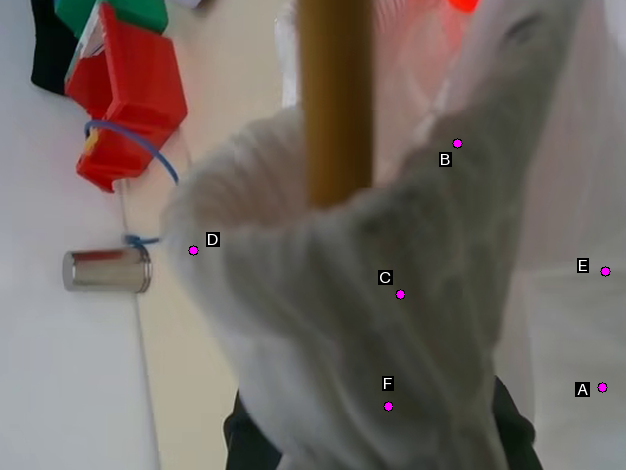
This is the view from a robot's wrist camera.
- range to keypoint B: 98 millimeters
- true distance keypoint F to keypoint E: 145 millimeters
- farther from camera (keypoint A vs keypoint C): Keypoint A
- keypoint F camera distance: 61 millimeters
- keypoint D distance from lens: 71 millimeters
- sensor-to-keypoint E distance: 169 millimeters
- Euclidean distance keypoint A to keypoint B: 128 millimeters
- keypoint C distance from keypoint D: 31 millimeters
